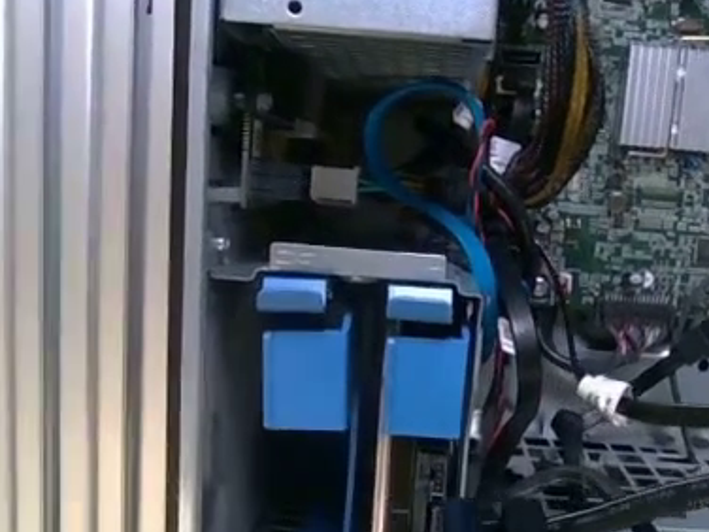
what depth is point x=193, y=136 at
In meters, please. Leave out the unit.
0.174
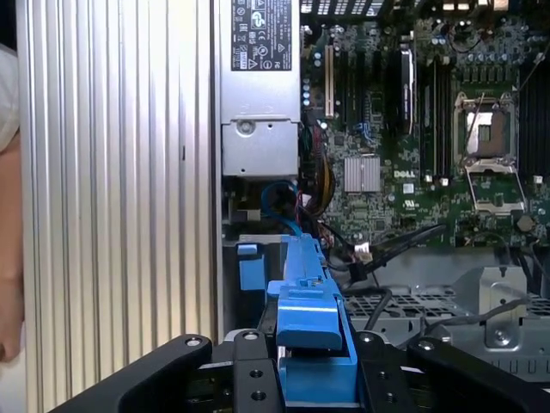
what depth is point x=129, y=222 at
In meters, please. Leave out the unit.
0.448
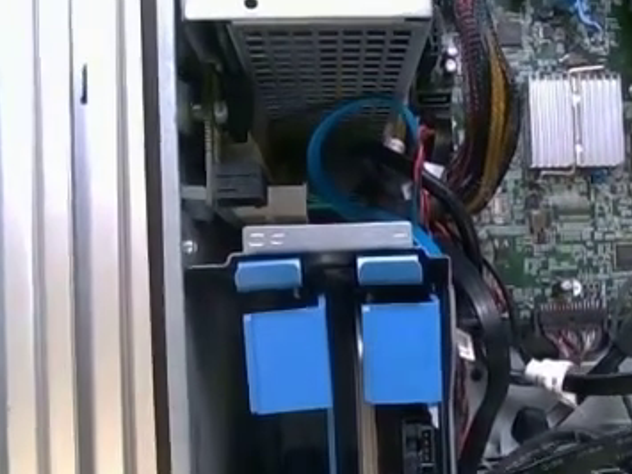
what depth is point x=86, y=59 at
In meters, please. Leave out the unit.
0.352
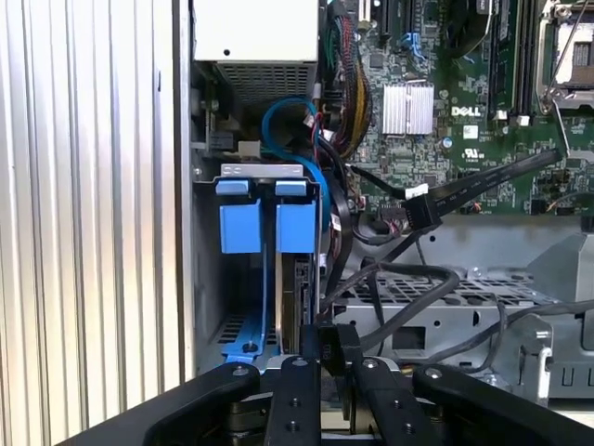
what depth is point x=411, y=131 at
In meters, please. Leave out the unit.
0.319
